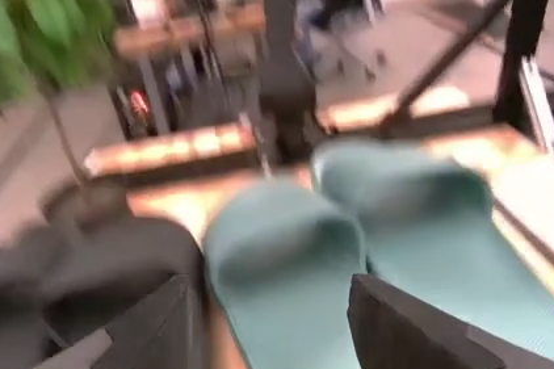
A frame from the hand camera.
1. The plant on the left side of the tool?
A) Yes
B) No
A) Yes
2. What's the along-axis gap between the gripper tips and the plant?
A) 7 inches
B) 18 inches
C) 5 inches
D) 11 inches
D) 11 inches
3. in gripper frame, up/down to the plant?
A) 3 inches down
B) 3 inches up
B) 3 inches up
